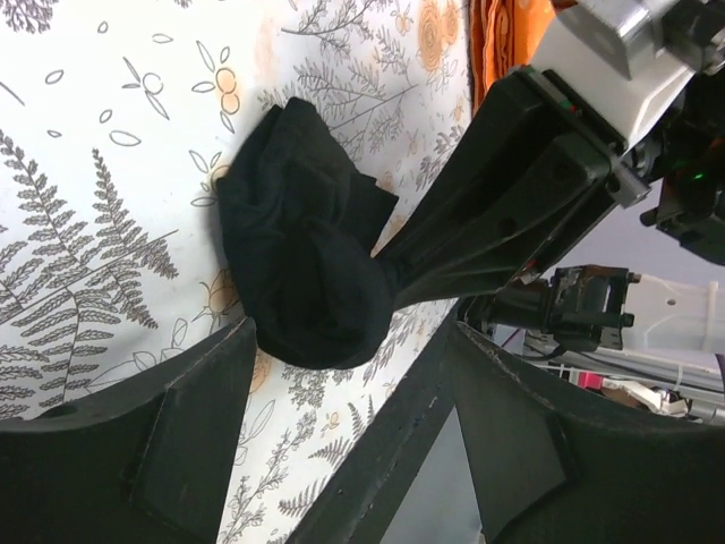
Give me the range from the camera to pixel (281, 116). Give it in centimeters.
=> 18.4 cm
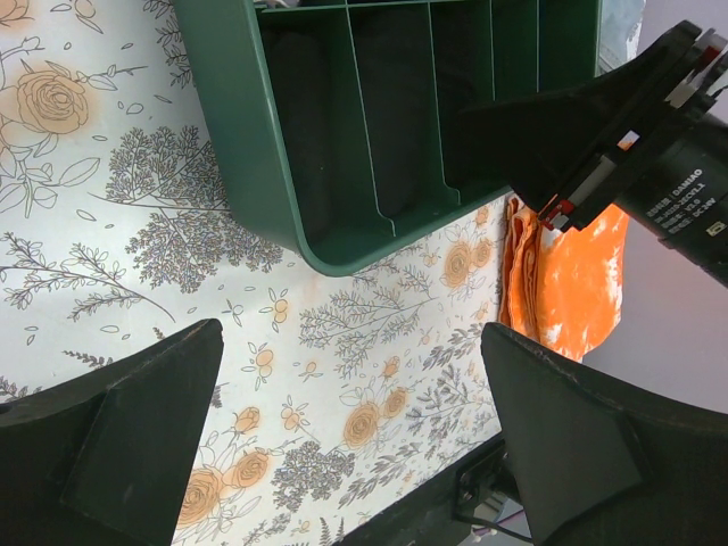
Give me the range from the camera to pixel (577, 340). Give it in centimeters.
=> 52.6 cm
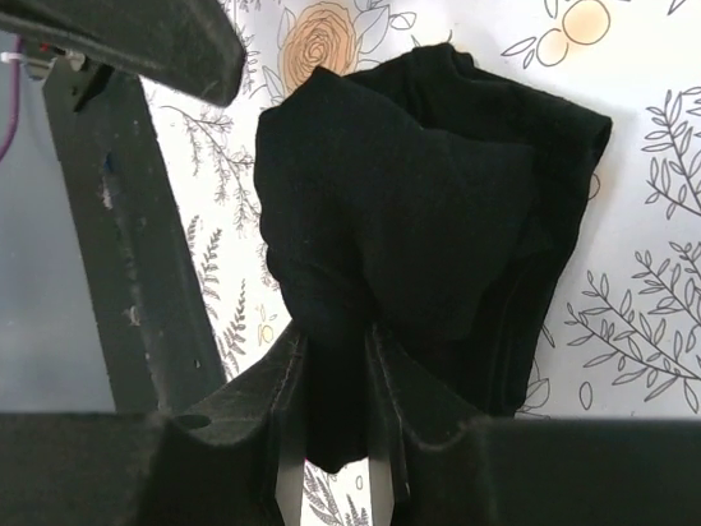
Give me the range from the camera to pixel (169, 72). Give it in centimeters.
=> 9.0 cm
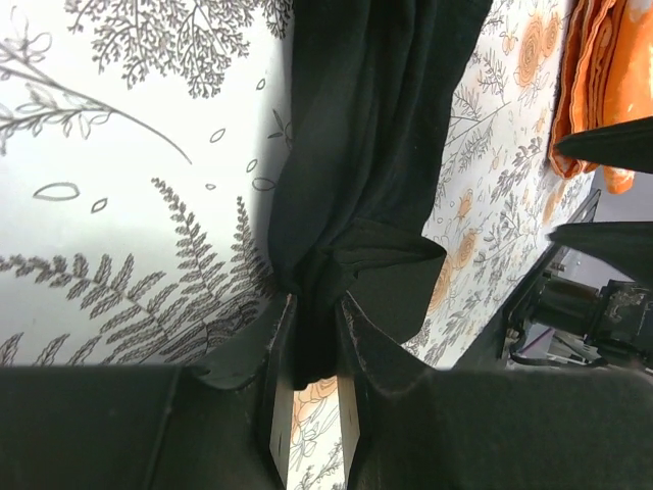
Give me the range from the camera to pixel (310, 253). Give it in centimeters.
=> 13.9 cm
